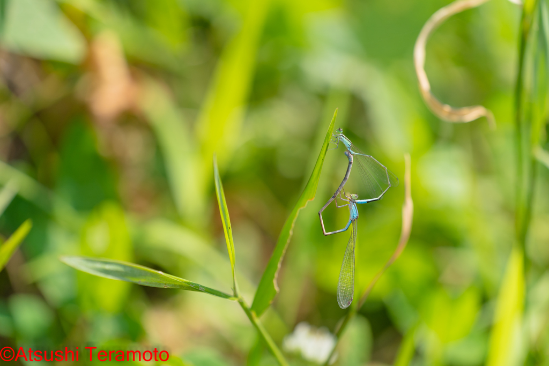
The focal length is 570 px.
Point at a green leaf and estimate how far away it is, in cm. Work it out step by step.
Position in the image: (286, 233)
Edges: (256, 313), (337, 110)
Size in the image = √((337 − 256)² + (313 − 110)²) = 219 px
Real size ≈ 4.3 cm
Distance = focal length × real size ÷ size in the image = 570 × 4.3 ÷ 219 = 11.2 cm
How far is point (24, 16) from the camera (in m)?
0.16
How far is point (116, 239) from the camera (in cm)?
15.8
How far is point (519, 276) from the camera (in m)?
0.15
